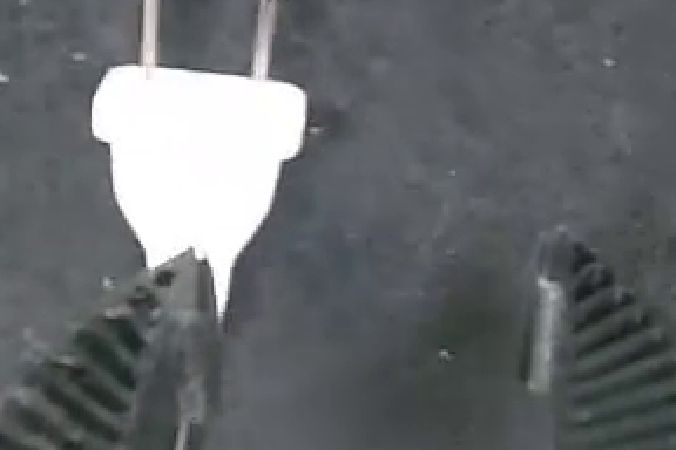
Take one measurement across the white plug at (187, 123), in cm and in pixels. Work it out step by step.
Physical span ~ 2.4 cm
Edge pixels: (100, 86), (283, 165)
Span in pixels = sqrt((283 - 100)**2 + (165 - 86)**2) = 199 px
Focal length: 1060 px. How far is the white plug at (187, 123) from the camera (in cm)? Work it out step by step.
Depth = focal length * physical span / span in pixels = 1060 * 2.4 / 199 = 12.8 cm
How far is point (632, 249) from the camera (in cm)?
14.2
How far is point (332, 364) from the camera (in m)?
0.149
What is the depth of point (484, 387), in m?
0.151
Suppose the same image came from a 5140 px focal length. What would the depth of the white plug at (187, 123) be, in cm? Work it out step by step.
Depth = focal length * physical span / span in pixels = 5140 * 2.4 / 199 = 62.0 cm
